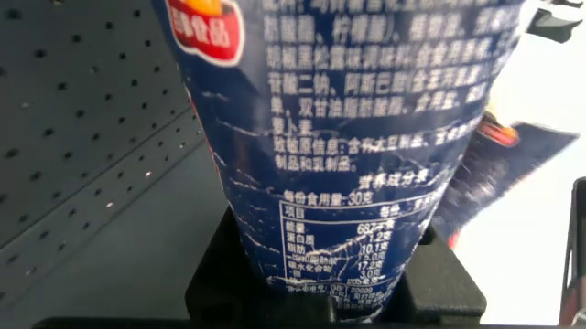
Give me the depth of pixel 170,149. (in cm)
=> Looks like 32.8 cm.
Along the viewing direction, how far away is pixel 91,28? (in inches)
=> It's about 8.1 in away.
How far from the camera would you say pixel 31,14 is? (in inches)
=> The depth is 6.9 in.
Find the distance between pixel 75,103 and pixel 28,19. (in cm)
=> Roughly 6.0 cm in a straight line.
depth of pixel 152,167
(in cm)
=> Pixel 152,167 sits about 31.6 cm away.
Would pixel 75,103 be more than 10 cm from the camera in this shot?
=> yes
